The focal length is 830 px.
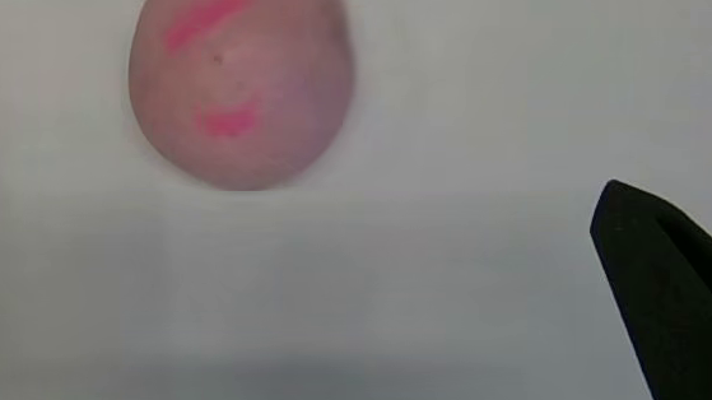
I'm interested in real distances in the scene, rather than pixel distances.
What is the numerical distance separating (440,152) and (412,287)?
4.8 centimetres

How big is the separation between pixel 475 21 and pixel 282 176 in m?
0.085

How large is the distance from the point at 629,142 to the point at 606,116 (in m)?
0.012

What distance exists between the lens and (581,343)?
0.308 metres

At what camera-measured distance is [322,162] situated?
291 millimetres

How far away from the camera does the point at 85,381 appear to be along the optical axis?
28.1 centimetres

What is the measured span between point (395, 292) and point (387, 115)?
0.203 feet

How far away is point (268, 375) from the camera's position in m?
0.291

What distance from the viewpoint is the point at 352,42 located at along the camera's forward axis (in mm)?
291

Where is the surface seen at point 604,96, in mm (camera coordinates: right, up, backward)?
(83, 35, -305)

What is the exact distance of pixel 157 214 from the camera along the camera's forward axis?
28.3 centimetres

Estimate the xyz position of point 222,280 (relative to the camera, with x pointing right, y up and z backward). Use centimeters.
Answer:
(-4.8, -2.9, -28.7)

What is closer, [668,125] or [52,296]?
[52,296]

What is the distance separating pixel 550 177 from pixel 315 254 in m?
0.086

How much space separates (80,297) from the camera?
28.0cm

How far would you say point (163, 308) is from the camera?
0.285 metres

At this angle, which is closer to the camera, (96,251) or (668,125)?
(96,251)

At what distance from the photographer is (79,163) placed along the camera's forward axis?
278 mm

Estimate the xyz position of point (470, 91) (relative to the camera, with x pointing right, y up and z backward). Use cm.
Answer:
(3.8, 3.7, -29.8)

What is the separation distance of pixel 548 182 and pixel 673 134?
45 millimetres
